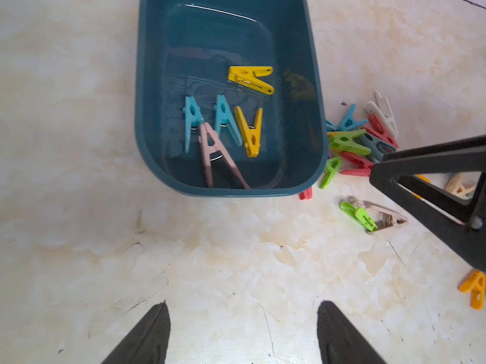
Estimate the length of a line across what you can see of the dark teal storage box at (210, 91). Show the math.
True size ≈ 16.4 cm
Edges: (136, 91), (320, 91)
Size in the image = 320 − 136 = 184 px
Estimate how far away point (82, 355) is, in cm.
18.2
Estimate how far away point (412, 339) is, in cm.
26.4
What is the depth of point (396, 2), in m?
0.412
